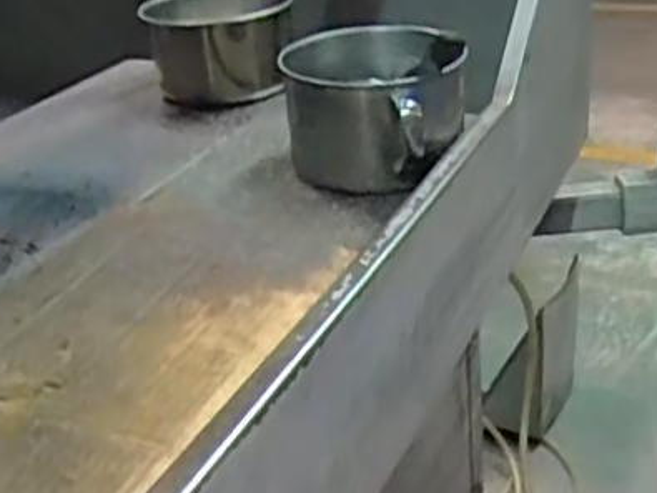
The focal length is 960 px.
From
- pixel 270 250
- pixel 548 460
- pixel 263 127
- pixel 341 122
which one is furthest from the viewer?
pixel 548 460

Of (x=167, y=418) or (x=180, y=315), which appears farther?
(x=180, y=315)

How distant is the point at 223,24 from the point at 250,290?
38.7 cm

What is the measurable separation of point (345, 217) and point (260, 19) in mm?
270

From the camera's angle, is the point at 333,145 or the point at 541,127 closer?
the point at 333,145

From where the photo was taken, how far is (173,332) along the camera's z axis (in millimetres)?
501

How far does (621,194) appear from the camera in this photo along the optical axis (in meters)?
1.14

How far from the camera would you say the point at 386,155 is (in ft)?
2.18

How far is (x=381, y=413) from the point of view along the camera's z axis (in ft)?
1.87

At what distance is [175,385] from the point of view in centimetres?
46.4

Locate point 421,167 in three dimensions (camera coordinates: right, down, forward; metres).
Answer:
(0.065, -0.055, 0.670)

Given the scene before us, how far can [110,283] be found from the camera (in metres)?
0.55

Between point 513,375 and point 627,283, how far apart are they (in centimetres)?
65.0

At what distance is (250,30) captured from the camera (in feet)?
2.80

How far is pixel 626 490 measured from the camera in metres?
1.61

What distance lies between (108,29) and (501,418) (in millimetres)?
976

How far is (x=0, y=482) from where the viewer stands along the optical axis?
41.5 centimetres

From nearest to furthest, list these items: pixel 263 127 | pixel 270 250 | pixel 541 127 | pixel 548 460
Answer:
pixel 270 250 < pixel 263 127 < pixel 541 127 < pixel 548 460

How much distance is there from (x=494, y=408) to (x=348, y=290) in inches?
51.34

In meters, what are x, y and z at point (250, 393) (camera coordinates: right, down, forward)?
(-0.035, 0.066, 0.431)

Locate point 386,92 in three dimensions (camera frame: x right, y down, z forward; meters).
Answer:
(0.039, -0.102, 0.634)

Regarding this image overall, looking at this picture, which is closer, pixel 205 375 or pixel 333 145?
pixel 205 375

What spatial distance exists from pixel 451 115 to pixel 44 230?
30.2 cm
